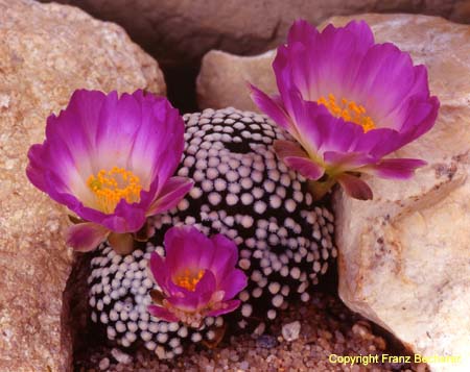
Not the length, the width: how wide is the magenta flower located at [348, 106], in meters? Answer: roughly 0.031 meters
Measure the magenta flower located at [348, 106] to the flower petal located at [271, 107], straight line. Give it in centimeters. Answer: roughly 1.5 centimeters
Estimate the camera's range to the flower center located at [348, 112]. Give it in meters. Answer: roughly 0.213 meters
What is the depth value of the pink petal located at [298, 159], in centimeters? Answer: roughly 20.5 centimeters
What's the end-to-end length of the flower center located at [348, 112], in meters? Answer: roughly 0.011 meters
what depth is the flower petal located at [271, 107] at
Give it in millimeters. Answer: roughly 207 millimeters
